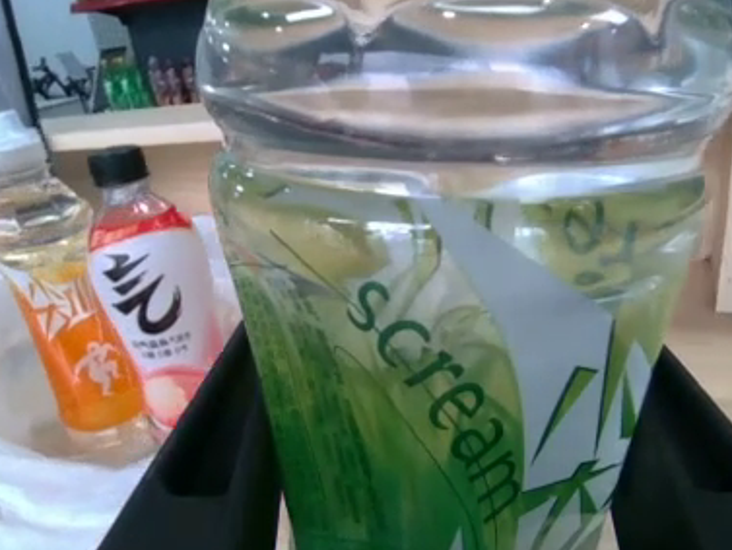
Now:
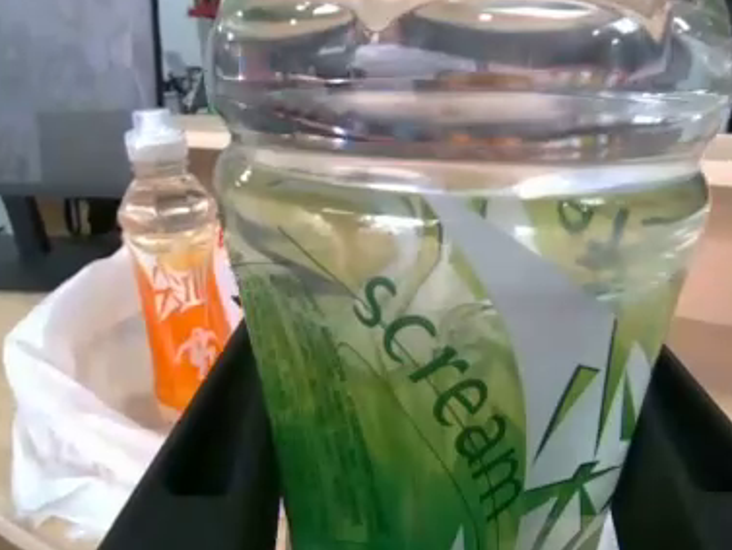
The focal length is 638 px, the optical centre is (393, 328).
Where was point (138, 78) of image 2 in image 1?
[2, 83]
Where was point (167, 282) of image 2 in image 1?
[48, 298]
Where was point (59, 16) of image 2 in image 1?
out of view
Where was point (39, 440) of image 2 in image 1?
out of view
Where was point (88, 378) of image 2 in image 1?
out of view
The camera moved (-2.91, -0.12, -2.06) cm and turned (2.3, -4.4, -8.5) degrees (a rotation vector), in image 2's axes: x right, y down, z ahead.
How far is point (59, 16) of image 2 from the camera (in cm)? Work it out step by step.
Same point in image 1: out of view, so can't triangulate
Depth by eye ≈ 76.3 cm
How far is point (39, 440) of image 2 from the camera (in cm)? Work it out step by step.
Same point in image 1: out of view, so can't triangulate
Depth by eye ≈ 42.0 cm
